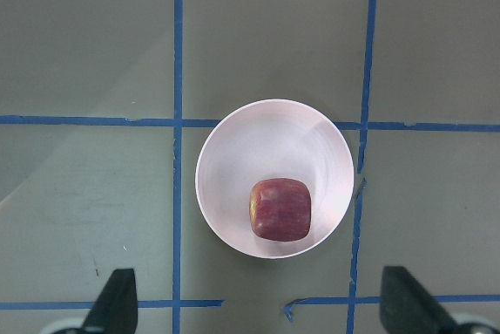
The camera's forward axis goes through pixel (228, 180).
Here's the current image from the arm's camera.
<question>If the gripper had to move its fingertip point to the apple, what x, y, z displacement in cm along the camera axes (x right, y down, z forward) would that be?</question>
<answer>4.5, -0.8, 28.8</answer>
